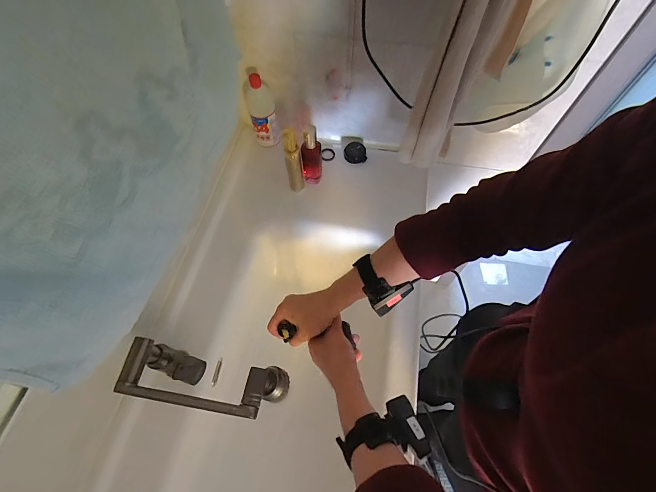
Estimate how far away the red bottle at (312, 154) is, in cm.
74.3
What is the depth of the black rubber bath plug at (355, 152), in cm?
82.8
